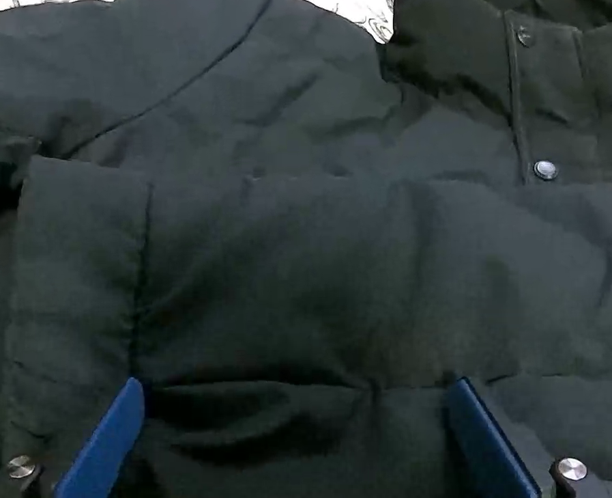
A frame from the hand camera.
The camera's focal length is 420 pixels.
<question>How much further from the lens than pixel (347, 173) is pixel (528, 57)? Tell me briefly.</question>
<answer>Around 3.8 centimetres deeper.</answer>
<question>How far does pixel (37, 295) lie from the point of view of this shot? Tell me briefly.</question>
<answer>The depth is 9.6 centimetres.</answer>
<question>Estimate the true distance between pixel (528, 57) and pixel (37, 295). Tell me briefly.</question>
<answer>About 27.8 centimetres.</answer>
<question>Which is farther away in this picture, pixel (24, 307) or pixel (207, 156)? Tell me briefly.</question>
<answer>pixel (207, 156)</answer>
